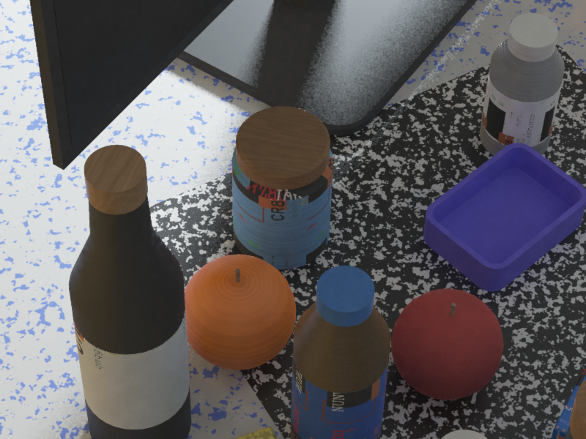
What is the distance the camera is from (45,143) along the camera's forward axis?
44.92 inches

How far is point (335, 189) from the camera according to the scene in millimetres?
1120

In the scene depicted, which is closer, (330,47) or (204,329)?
(204,329)

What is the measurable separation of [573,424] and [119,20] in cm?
40.4

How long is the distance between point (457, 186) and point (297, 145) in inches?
5.05

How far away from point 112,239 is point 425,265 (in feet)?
0.957

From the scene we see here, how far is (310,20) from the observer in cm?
120.1

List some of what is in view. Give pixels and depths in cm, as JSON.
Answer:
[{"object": "bottle", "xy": [340, 361], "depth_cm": 90.5}]

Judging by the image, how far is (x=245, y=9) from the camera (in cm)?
120.6

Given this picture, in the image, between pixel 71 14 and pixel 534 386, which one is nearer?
pixel 71 14

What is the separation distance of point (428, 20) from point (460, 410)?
1.026 ft

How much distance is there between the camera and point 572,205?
3.639 feet

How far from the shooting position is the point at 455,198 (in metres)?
1.098

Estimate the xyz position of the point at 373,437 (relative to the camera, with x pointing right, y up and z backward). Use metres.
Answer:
(0.046, -0.124, -0.977)

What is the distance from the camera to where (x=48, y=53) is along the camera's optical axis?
917mm

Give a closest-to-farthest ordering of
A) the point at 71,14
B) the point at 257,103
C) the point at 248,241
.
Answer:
the point at 71,14, the point at 248,241, the point at 257,103

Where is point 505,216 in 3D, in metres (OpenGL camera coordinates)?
(0.136, 0.002, -1.105)

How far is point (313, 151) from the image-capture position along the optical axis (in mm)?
1016
